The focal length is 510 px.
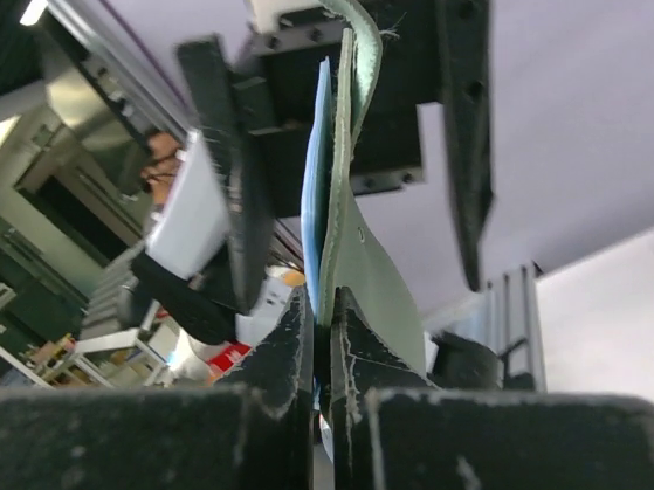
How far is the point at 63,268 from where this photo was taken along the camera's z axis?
5.11m

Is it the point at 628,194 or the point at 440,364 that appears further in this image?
the point at 628,194

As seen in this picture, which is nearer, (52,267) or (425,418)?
(425,418)

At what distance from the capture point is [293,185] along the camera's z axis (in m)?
0.26

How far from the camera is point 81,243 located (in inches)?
201.44

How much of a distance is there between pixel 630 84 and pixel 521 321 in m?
0.32

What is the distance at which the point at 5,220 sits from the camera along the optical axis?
4.90m

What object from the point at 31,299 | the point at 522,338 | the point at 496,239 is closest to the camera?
the point at 522,338

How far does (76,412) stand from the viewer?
33 mm

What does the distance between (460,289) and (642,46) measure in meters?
0.42

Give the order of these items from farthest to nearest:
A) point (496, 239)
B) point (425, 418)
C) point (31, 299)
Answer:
point (31, 299) > point (496, 239) > point (425, 418)

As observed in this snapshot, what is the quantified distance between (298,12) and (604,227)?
607mm

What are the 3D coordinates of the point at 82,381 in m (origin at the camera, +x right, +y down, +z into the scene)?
(-2.140, 1.199, 4.439)

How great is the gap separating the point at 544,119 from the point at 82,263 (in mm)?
5388

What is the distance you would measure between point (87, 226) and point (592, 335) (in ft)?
17.64

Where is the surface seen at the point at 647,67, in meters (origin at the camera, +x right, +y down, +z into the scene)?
(0.364, -0.202, 0.565)

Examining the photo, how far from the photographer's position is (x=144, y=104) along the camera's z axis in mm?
756

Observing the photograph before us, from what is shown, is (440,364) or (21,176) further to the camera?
(21,176)

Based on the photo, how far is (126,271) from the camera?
78.4cm

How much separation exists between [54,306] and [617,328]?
5419 millimetres

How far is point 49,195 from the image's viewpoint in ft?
16.70

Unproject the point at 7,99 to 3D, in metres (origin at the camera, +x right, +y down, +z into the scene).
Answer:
(-2.699, -1.228, 4.243)

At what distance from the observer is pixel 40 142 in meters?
5.09
